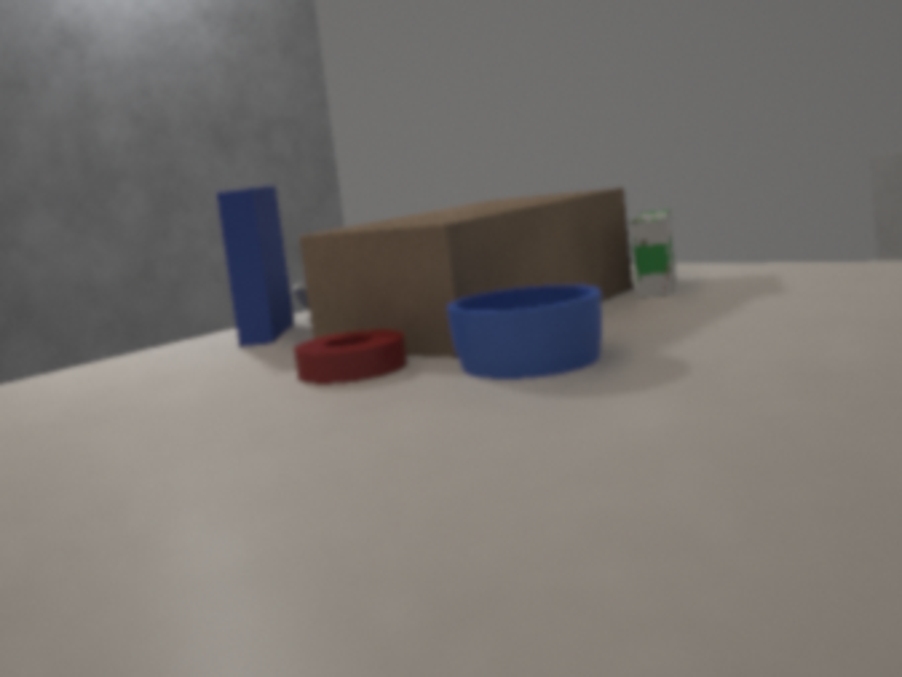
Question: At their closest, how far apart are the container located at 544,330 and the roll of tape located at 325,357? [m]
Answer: 0.035

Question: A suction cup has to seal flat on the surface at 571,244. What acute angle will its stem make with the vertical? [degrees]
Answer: 90

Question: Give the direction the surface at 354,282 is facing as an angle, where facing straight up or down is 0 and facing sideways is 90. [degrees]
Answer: 90

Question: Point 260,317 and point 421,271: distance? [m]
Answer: 0.183

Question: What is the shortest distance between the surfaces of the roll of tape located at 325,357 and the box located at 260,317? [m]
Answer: 0.117

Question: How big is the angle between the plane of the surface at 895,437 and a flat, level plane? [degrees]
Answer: 0

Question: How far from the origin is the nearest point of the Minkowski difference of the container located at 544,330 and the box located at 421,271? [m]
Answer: 0.006

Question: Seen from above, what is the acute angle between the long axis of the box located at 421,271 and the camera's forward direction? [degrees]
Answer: 38

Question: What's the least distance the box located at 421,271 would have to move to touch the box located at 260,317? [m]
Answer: 0.066

